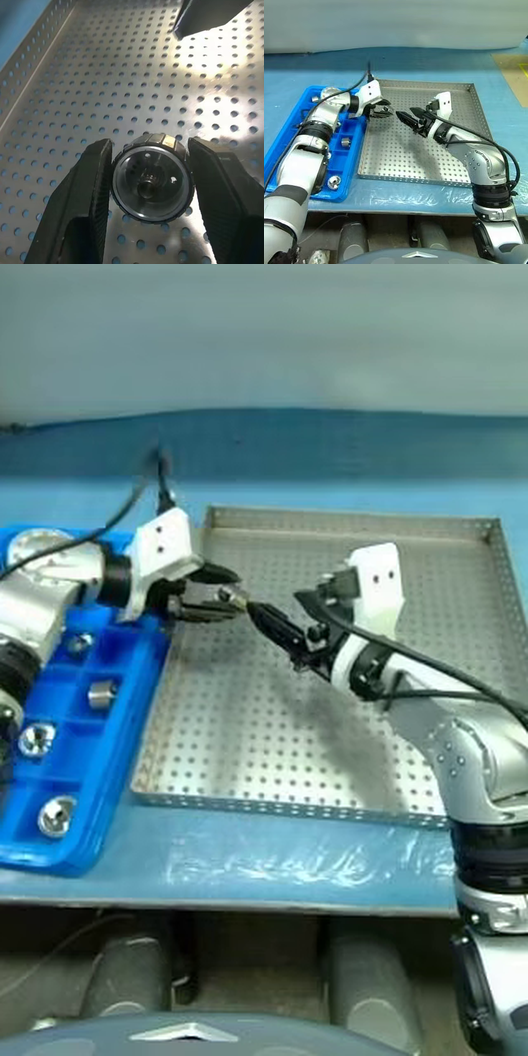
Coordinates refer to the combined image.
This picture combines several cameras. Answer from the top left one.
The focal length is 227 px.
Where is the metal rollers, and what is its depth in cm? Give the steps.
Position in the image: (152, 177)
Edge pixels: (153, 133), (153, 223)
Apparent size = 223 - 133 = 90 px
Real size ≈ 3.9 cm
Depth = focal length · real size / apparent size = 227 · 3.9 / 90 = 9.8 cm
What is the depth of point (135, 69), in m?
0.26
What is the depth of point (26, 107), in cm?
27.1
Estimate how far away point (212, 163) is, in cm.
7.4
